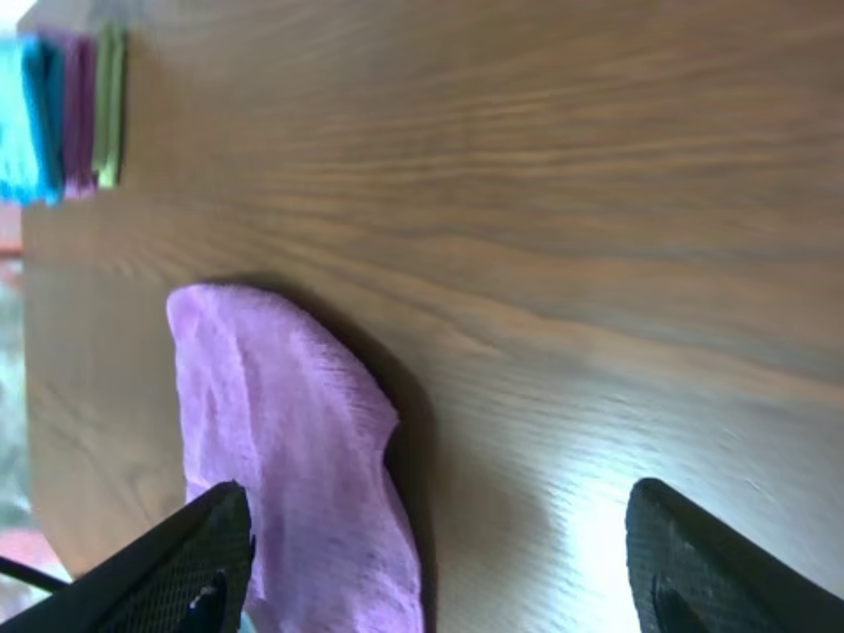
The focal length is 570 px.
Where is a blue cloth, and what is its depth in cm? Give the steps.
Location: (11, 69)
Edges: (14, 39), (14, 201)
Span in the image = 201 - 39 = 162 px
Actual span ≈ 14.8 cm
Distance from the camera = focal length × actual span / span in the image = 570 × 14.8 / 162 = 52.1 cm
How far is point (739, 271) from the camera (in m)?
0.182
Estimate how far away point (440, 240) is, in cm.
27.3
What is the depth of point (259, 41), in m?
0.379
